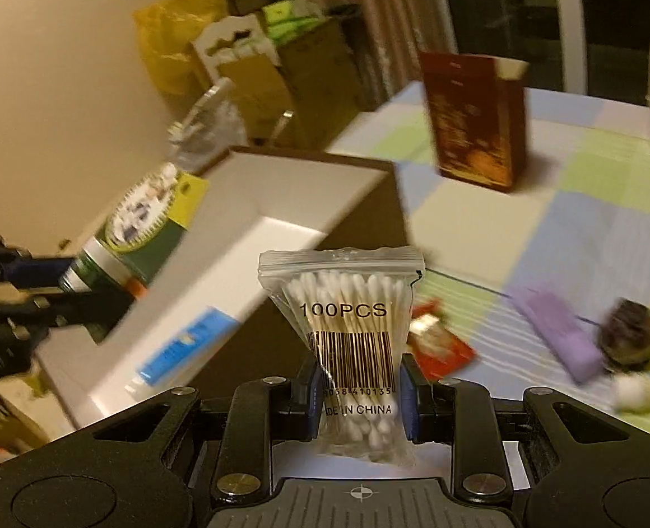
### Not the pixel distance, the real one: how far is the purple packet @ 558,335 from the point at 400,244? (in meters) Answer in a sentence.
That's roughly 0.180 meters.

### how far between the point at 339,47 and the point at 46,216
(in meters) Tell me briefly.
approx 1.321 meters

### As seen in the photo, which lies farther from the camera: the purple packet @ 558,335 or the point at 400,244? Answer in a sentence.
The point at 400,244 is the more distant one.

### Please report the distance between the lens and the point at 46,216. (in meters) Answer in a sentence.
The depth is 1.414 meters.

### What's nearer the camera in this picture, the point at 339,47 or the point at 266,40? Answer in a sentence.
The point at 266,40 sits closer.

